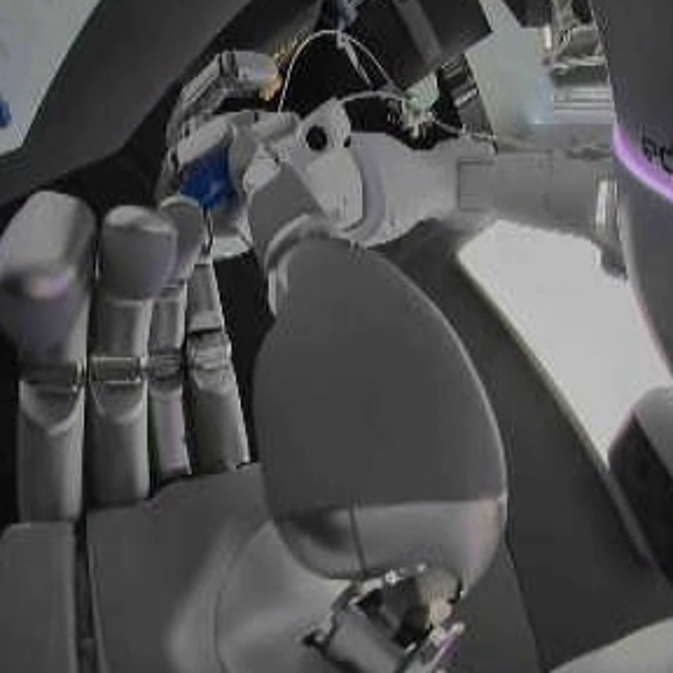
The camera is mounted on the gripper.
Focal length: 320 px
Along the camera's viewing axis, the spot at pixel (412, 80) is 106.0cm out.
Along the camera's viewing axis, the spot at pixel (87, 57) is 20.8cm out.
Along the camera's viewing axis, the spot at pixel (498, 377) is 171.3cm out.
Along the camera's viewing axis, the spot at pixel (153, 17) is 25.8cm out.
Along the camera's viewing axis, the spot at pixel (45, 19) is 11.7cm out.
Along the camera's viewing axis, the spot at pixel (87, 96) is 27.2cm out.
